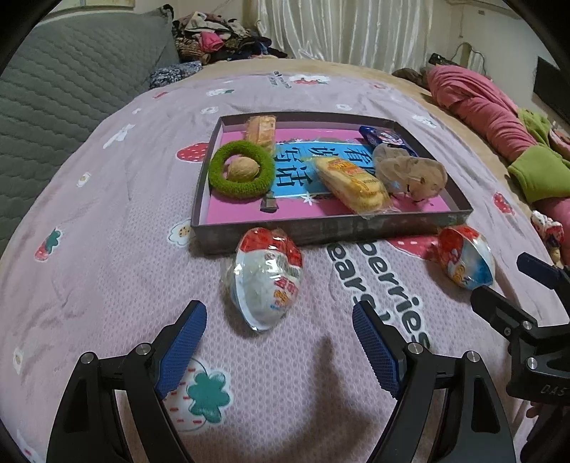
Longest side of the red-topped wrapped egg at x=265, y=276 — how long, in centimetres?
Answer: approximately 6.4 centimetres
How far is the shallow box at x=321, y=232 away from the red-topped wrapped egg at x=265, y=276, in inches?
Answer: approximately 2.9 inches
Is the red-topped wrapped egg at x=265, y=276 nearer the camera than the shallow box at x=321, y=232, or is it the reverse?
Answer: the red-topped wrapped egg
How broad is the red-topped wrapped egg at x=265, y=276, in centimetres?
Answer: approximately 4.5 centimetres
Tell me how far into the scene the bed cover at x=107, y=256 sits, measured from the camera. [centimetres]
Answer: approximately 17.0 centimetres
